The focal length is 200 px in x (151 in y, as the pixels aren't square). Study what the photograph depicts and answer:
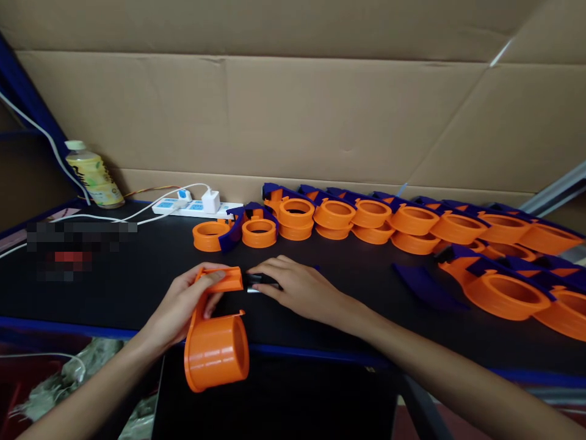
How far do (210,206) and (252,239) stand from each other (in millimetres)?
150

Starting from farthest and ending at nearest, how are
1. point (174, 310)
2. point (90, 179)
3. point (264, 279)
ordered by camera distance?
1. point (90, 179)
2. point (264, 279)
3. point (174, 310)

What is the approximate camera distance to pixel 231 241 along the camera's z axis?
0.393 meters

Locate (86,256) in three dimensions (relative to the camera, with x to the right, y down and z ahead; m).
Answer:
(-0.338, 0.080, 0.272)

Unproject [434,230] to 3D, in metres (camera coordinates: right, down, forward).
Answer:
(0.293, 0.029, 0.470)

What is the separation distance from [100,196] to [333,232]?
1.883ft

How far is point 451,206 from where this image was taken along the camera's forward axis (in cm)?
52.1

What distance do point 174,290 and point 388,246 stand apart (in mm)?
461

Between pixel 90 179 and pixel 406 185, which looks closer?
pixel 90 179

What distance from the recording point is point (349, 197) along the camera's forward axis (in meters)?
0.499

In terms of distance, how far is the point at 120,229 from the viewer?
0.364m

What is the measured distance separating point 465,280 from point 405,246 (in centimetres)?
11.5

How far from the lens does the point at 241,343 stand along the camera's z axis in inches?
9.48

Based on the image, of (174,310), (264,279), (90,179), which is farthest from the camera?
(90,179)

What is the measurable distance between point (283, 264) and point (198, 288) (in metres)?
0.127

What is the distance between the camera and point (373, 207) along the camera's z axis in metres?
0.468

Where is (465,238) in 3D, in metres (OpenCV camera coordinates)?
(0.339, 0.047, 0.456)

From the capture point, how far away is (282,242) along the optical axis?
0.492m

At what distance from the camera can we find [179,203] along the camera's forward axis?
0.452 metres

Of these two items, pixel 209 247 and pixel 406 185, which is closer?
pixel 209 247

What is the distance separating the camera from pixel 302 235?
46.1cm

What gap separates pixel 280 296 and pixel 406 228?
34.2 centimetres

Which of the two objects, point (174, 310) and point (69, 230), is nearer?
point (174, 310)
